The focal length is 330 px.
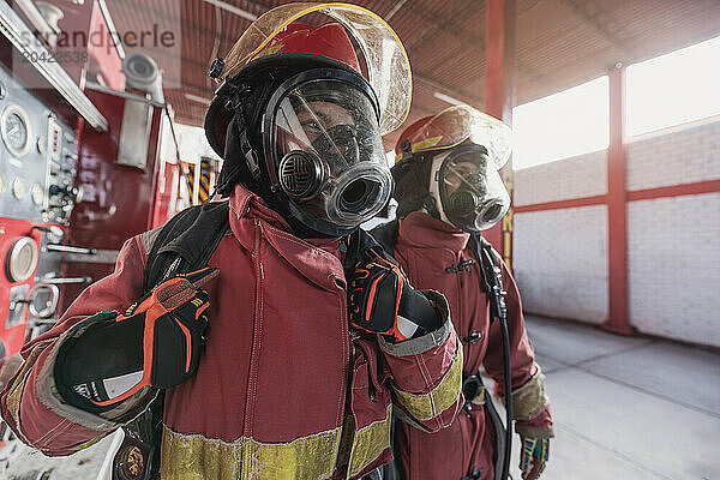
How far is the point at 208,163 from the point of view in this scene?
666 cm

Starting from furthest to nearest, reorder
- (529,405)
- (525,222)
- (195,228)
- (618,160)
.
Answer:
(525,222) > (618,160) > (529,405) > (195,228)

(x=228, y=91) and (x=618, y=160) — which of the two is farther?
(x=618, y=160)

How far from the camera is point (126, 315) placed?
2.04 feet

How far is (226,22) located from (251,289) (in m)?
7.06

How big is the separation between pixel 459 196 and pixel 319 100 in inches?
32.0

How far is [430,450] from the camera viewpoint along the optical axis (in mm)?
1202

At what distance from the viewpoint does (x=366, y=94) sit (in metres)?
0.89

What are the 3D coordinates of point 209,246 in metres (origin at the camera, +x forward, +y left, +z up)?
(0.79, 0.35, -0.02)

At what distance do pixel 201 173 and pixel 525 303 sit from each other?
8.00 m

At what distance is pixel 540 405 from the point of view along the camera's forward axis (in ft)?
4.70

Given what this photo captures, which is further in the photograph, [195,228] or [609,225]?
[609,225]

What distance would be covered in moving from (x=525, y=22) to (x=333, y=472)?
7122mm

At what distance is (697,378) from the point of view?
4352 mm

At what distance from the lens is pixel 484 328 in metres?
1.39

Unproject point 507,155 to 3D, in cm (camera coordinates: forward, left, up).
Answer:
(176, -77, 44)

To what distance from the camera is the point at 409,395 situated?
87cm

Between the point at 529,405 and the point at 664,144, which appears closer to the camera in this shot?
the point at 529,405

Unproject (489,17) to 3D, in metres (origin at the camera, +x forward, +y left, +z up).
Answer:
(4.26, -1.64, 2.83)

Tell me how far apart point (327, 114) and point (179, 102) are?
1144 centimetres

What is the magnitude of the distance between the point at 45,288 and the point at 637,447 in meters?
4.48

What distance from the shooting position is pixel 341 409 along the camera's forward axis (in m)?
0.79

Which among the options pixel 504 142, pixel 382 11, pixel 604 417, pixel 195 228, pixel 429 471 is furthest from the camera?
pixel 382 11
